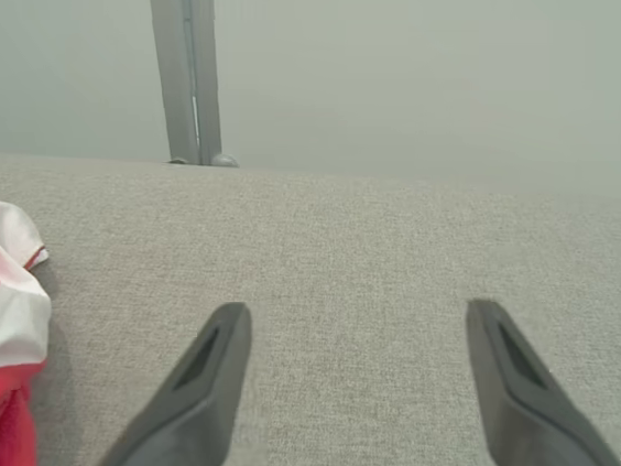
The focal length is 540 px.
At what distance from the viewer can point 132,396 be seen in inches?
9.27

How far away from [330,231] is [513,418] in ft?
0.915

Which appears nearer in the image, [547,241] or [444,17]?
[547,241]

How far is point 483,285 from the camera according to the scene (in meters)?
0.321

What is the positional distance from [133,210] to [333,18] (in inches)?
14.36

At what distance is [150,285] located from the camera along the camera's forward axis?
299 millimetres

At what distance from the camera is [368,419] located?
0.763 ft

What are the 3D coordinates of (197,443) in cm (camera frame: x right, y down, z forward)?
(-1.7, 3.2, 8.2)

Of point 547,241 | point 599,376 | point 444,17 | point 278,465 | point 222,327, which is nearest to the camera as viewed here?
point 222,327

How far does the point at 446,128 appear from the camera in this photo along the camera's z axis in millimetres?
677

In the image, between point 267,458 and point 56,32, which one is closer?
point 267,458

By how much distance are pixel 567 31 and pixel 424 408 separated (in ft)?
1.784

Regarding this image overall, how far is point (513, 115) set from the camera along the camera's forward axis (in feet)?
2.186

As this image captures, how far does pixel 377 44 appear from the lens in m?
0.628

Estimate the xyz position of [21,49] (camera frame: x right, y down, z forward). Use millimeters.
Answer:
(-326, -207, 635)

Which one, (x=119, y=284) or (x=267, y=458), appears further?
(x=119, y=284)

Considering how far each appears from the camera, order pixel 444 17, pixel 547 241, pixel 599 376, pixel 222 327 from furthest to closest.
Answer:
1. pixel 444 17
2. pixel 547 241
3. pixel 599 376
4. pixel 222 327

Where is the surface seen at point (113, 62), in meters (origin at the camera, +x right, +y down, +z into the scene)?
(-0.224, -0.194, 0.642)

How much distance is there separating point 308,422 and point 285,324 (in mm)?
61

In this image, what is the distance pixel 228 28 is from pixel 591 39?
414mm

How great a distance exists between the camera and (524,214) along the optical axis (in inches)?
15.88

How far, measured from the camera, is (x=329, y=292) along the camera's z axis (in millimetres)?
304

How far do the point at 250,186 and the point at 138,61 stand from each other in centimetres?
32.3
